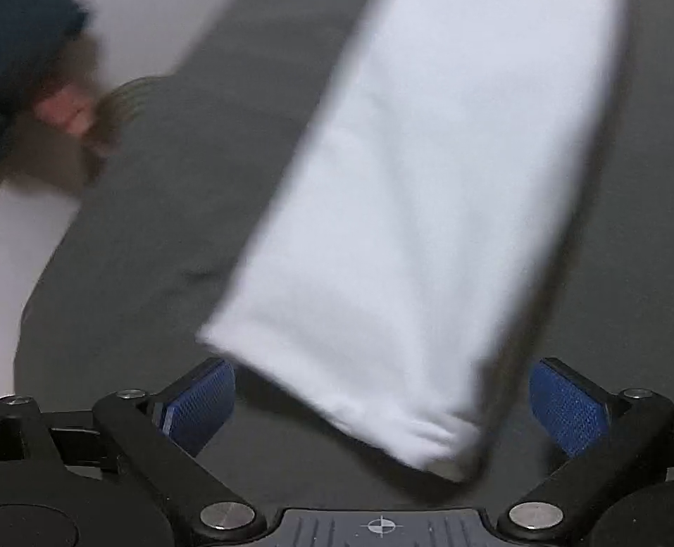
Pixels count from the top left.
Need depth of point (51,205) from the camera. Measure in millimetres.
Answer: around 1428 millimetres
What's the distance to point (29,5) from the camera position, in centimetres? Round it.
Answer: around 117 centimetres
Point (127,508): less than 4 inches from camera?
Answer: yes
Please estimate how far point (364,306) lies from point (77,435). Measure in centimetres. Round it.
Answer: around 17 centimetres
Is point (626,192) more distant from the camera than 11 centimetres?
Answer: yes
